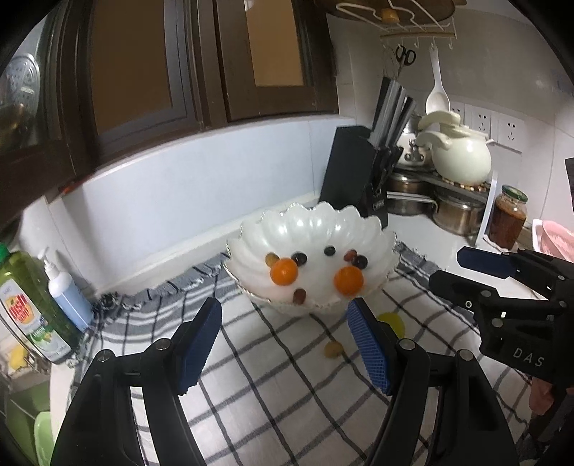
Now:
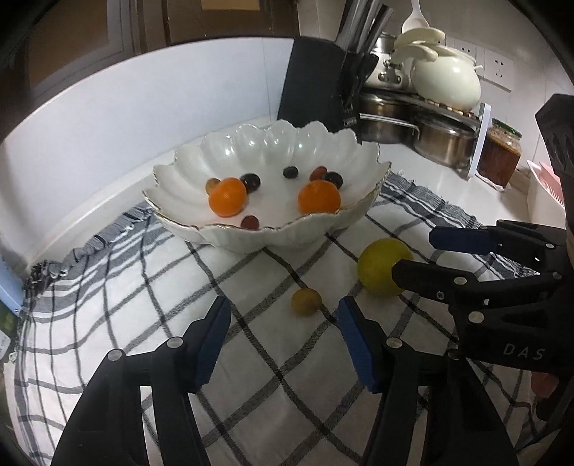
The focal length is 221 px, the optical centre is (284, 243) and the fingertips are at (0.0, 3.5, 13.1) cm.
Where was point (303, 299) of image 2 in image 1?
[332, 347]
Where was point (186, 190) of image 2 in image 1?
[251, 260]
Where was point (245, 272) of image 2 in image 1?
[295, 326]
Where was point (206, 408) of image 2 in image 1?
[264, 408]
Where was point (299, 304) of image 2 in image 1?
[328, 350]
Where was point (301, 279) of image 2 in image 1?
[332, 335]
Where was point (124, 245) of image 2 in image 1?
[197, 295]
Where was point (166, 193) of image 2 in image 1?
[238, 263]
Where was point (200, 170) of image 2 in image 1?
[261, 244]
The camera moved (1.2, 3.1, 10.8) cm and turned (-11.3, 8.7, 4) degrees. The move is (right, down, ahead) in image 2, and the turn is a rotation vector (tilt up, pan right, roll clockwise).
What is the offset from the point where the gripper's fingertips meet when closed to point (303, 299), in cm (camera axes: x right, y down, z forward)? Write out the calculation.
Same point in image 1: (332, 347)
Lens distortion: too large to triangulate
Depth ≈ 16.1 cm
Right of the camera = (x - centre x) * depth / focal length = (303 - 284) * 16.1 / 221 = 1.4 cm
Down from the camera = (y - centre y) * depth / focal length = (299 - 243) * 16.1 / 221 = 4.1 cm
Offset = (right, down, depth) - fingertips = (1.4, 4.1, 16.1) - (0.0, 3.5, 13.1) = (1.4, 0.6, 3.0) cm
Would the fingertips close on that exact spot? no
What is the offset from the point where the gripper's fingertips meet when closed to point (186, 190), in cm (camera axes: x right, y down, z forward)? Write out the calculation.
Same point in image 1: (251, 260)
Lens distortion: too large to triangulate
Depth ≈ 27.2 cm
Right of the camera ≈ -13.2 cm
Down from the camera ≈ -7.2 cm
Offset = (right, down, depth) - fingertips = (-13.2, -7.2, 27.2) - (0.0, 3.5, 13.1) = (-13.2, -10.7, 14.1) cm
Would the fingertips close on that exact spot? no
